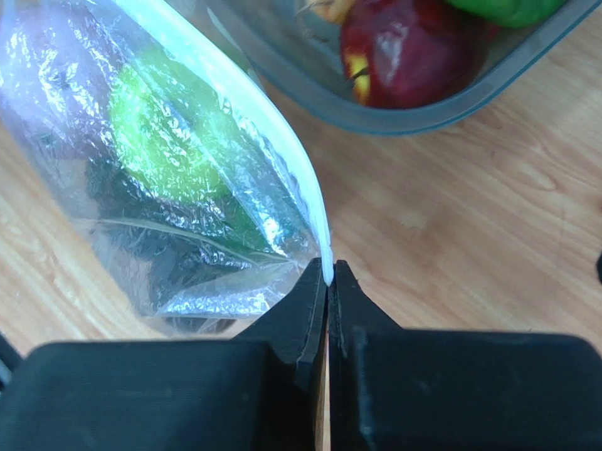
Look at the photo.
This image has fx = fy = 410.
> How far is the spot at (451,195) from me, looking through this camera? (Unit: inches) Return JSON.
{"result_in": 10.4}
> From where the camera stands, is the spot at (461,132) or the spot at (323,307) closer? Return JSON.
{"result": "spot at (323,307)"}
> Measure how far the spot at (451,195) and the spot at (232,30) are from each other. (Unit: inches) Return JSON.
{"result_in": 6.7}
> what is distance of the spot at (232,30) to the camera
(Unit: inches) Return JSON.
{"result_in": 9.2}
> Farther one, the spot at (587,283) or the spot at (279,48)? Return JSON.
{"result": "spot at (279,48)"}
> If I drew a straight line from the spot at (437,176) to the spot at (587,283), how long would it be? (Unit: inches) Return JSON.
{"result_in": 4.5}
> Looking at this photo, what's the depth of the spot at (437,176)? (Unit: inches) Return JSON.
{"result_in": 10.6}
> Next, the distance between the spot at (461,132) and the spot at (279,48). (Unit: inches) Return JSON.
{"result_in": 5.9}
